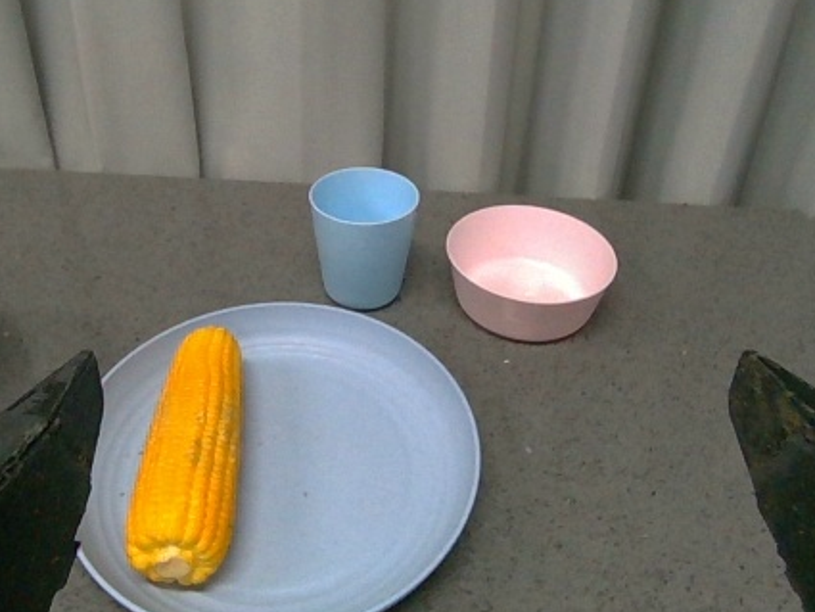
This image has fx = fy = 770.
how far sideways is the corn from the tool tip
3.2 inches to the left
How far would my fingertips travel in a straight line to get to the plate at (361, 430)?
14.7 inches
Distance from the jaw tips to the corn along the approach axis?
6.3 inches
